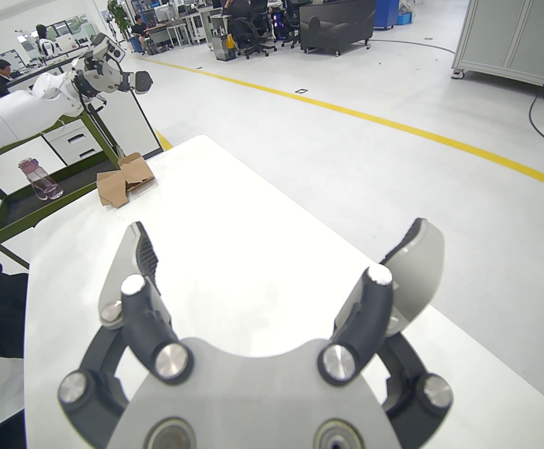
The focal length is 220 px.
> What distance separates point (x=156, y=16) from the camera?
11.3 feet.
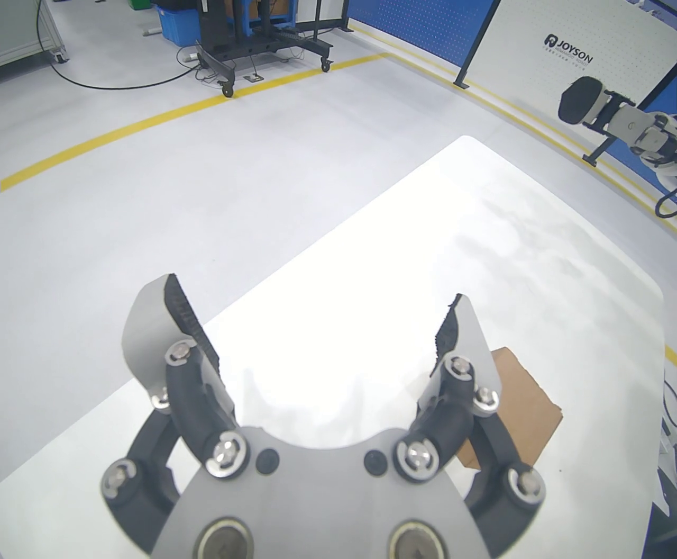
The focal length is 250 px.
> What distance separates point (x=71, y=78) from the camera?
5.2 feet.
